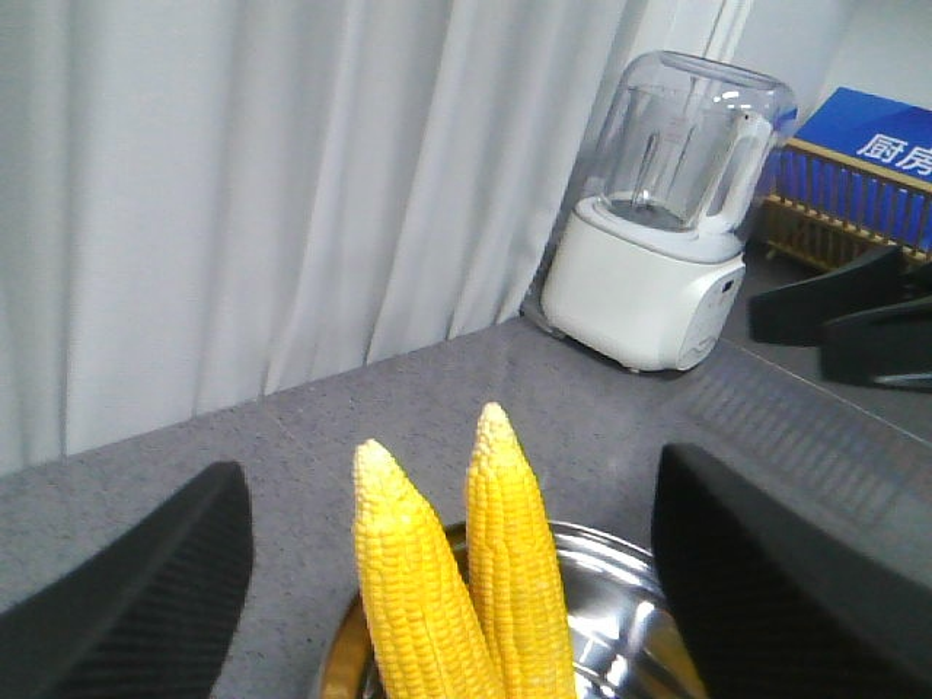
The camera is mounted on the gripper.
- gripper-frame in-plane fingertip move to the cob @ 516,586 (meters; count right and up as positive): (0.03, -0.18)
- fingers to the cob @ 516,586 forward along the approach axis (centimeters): 18
